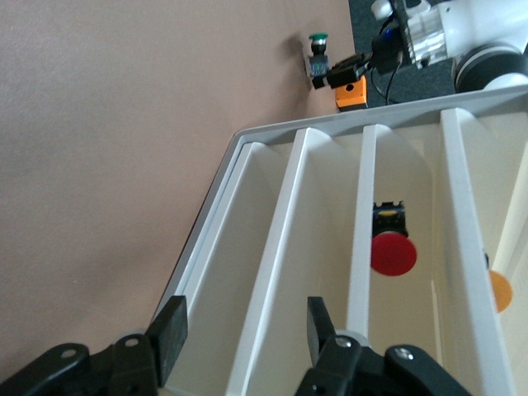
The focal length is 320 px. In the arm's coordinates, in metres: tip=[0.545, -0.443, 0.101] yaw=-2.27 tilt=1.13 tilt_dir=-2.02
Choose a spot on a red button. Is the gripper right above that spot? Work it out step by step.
Red button: pixel (392, 247)
Going straight down, the gripper lands at: (106, 307)
Offset right in the image ≈ 0.119 m
Offset up in the image ≈ 0.036 m
Image right, in the arm's axes = (cos(yaw), sin(yaw)) = (cos(-2.27), sin(-2.27)) = (-0.644, -0.765)
Image up, in the arm's axes = (-sin(yaw), cos(yaw)) = (0.765, -0.644)
Move = offset right × image right + offset up × image up = 0.119 × (-0.644, -0.765) + 0.036 × (0.765, -0.644) = (-0.049, -0.114) m
Goal = tip + move = (0.545, -0.443) + (-0.049, -0.114) = (0.496, -0.557) m
Distance to move = √((-0.049)² + (-0.114)²) = 0.124 m
Lined up (within 0.02 m)? 0.124 ≥ 0.02, so no
